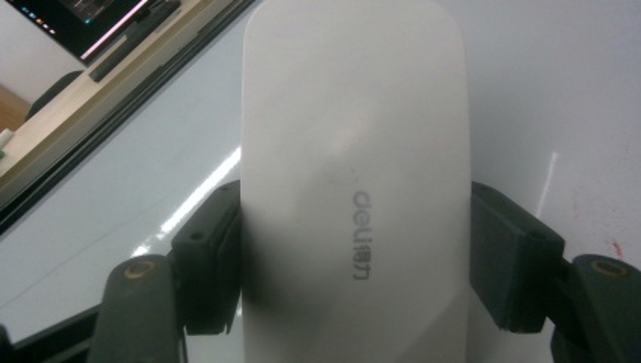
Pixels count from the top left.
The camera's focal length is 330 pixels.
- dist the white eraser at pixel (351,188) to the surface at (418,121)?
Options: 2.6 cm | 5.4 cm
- 2.6 cm
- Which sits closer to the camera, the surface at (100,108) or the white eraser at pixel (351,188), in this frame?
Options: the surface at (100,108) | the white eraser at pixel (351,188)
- the white eraser at pixel (351,188)
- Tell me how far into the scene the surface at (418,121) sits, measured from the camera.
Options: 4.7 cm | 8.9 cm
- 8.9 cm
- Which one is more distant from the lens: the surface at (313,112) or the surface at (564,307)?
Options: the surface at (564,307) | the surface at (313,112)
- the surface at (313,112)
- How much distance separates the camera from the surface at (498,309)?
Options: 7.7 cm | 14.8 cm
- 7.7 cm
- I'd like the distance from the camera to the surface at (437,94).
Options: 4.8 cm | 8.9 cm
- 8.9 cm
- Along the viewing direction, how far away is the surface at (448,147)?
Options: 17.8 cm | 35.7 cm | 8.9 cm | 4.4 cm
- 8.9 cm
